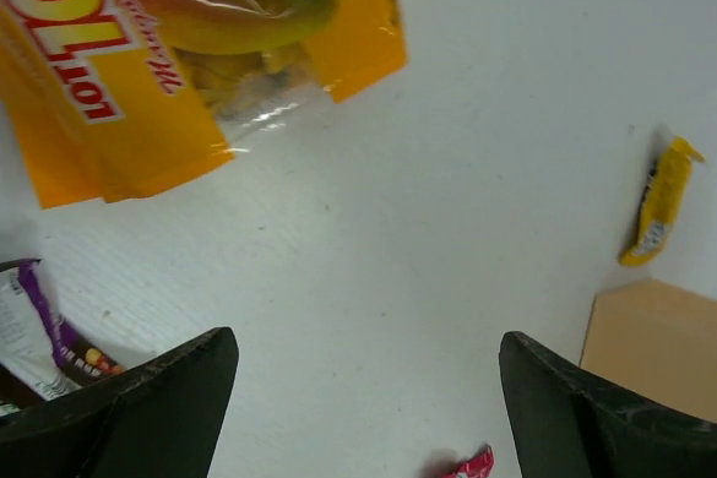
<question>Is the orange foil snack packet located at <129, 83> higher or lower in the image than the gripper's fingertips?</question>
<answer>higher</answer>
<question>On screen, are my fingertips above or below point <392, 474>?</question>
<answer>above</answer>
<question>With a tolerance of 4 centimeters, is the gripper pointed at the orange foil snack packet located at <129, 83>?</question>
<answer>no</answer>
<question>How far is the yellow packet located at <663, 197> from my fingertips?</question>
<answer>43.5 centimeters</answer>
